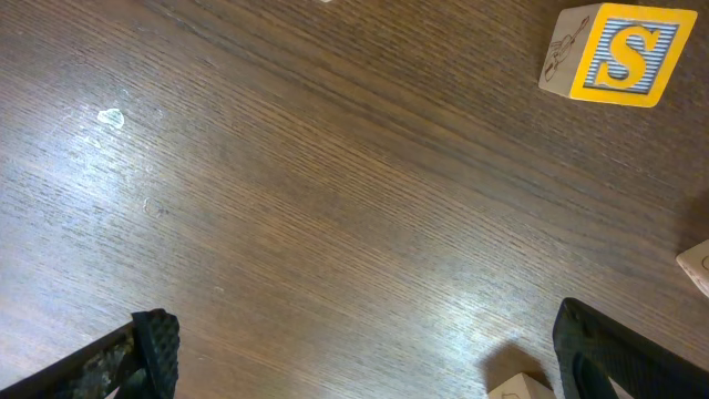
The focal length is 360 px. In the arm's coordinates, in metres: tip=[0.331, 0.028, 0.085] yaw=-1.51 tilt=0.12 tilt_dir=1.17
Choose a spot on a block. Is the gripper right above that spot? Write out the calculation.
Block: at (616, 45)
Where the gripper would land: (374, 194)
Gap right in the picture ≈ 0.079 m
Gap up in the picture ≈ 0.070 m
Picture right, in the arm's axes = (cos(yaw), sin(yaw)) = (cos(-1.51), sin(-1.51)) = (0.061, -0.998)
Picture up, in the arm's axes = (-sin(yaw), cos(yaw)) = (0.998, 0.061)
Move = gap right × picture right + gap up × picture up = 0.079 × (0.061, -0.998) + 0.070 × (0.998, 0.061) = (0.075, -0.075) m
Target = tip + move = (0.331, 0.028) + (0.075, -0.075) = (0.406, -0.047) m
Distance to move = √(0.075² + (-0.075)²) = 0.106 m
Lined up (within 0.02 m)? 0.106 ≥ 0.02, so no
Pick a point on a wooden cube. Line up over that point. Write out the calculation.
Wooden cube: at (692, 259)
Where the gripper would land: (374, 194)
Gap right in the picture ≈ 0.155 m
Gap up in the picture ≈ -0.023 m
Picture right, in the arm's axes = (cos(yaw), sin(yaw)) = (cos(-1.51), sin(-1.51)) = (0.061, -0.998)
Picture up, in the arm's axes = (-sin(yaw), cos(yaw)) = (0.998, 0.061)
Move = gap right × picture right + gap up × picture up = 0.155 × (0.061, -0.998) + (-0.023) × (0.998, 0.061) = (-0.013, -0.156) m
Target = tip + move = (0.331, 0.028) + (-0.013, -0.156) = (0.318, -0.128) m
Distance to move = √((-0.013)² + (-0.156)²) = 0.157 m
Lined up before moving (within 0.02 m)? 0.157 ≥ 0.02, so no
